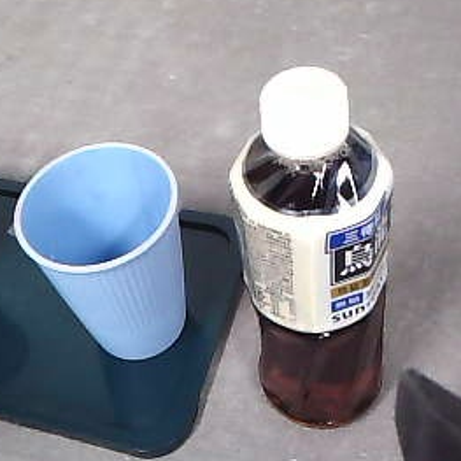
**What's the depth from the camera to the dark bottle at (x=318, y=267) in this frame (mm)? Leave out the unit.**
302

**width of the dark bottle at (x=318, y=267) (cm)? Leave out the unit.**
5.8

